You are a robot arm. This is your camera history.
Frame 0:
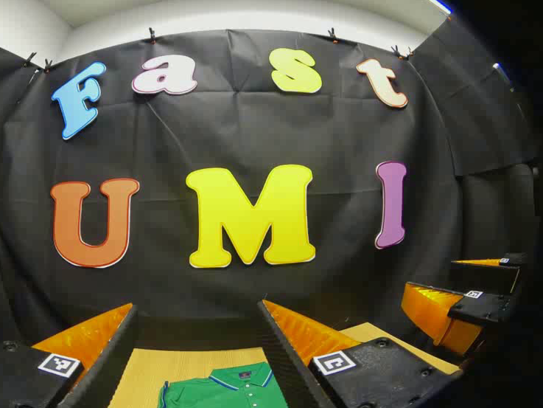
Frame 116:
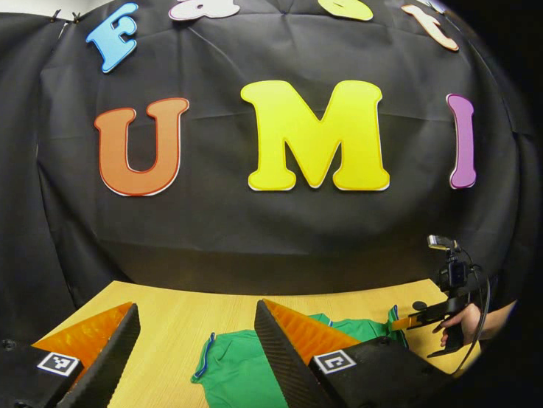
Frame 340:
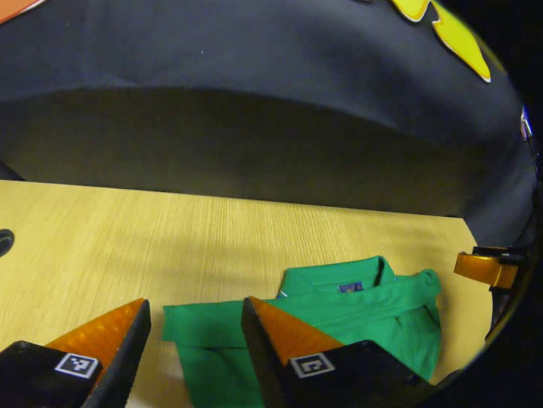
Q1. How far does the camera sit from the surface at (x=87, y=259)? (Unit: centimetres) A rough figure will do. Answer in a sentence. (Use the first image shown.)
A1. The surface at (x=87, y=259) lies at roughly 48 cm from the camera.

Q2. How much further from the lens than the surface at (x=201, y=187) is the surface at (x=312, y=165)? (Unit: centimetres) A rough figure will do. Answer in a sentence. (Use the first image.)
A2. With the surface at (x=201, y=187) set to zero depth, the surface at (x=312, y=165) sits at 10 cm.

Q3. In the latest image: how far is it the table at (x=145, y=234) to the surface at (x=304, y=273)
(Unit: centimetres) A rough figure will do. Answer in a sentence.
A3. The estimated distance from the surface at (x=304, y=273) to the table at (x=145, y=234) is 20 cm.

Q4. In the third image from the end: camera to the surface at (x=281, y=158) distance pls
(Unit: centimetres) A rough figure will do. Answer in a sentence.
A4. Relative to the camera, the surface at (x=281, y=158) sits at a depth of 66 cm.

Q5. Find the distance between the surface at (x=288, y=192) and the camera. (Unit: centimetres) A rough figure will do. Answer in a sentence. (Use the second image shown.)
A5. The distance from the camera to the surface at (x=288, y=192) comes out to 55 cm.

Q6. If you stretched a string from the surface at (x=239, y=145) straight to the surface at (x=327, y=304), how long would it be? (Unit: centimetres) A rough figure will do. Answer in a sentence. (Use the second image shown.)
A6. distance from the surface at (x=239, y=145) to the surface at (x=327, y=304) is roughly 51 cm

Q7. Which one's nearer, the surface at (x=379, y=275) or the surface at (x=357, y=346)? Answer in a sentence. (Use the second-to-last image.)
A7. Of the surface at (x=379, y=275) and the surface at (x=357, y=346), nearest the camera position is the surface at (x=357, y=346).

